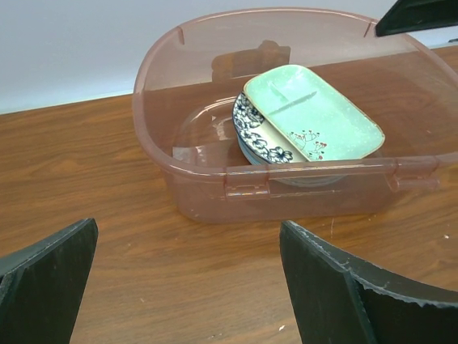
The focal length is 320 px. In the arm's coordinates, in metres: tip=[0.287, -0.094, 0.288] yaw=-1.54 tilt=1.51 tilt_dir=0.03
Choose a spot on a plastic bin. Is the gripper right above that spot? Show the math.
Plastic bin: pixel (194, 70)
Where the gripper would land: (202, 343)
Offset right in the image ≈ -0.009 m
Offset up in the image ≈ 0.397 m
Image right, in the arm's axes = (cos(yaw), sin(yaw)) = (cos(-1.54), sin(-1.54)) = (0.031, -1.000)
Image up, in the arm's axes = (-sin(yaw), cos(yaw)) = (1.000, 0.031)
Move = offset right × image right + offset up × image up = -0.009 × (0.031, -1.000) + 0.397 × (1.000, 0.031) = (0.397, 0.021) m
Target = tip + move = (0.287, -0.094) + (0.397, 0.021) = (0.684, -0.073) m
Distance to move = √(0.397² + 0.021²) = 0.398 m
Lined up (within 0.02 m)? 0.398 ≥ 0.02, so no
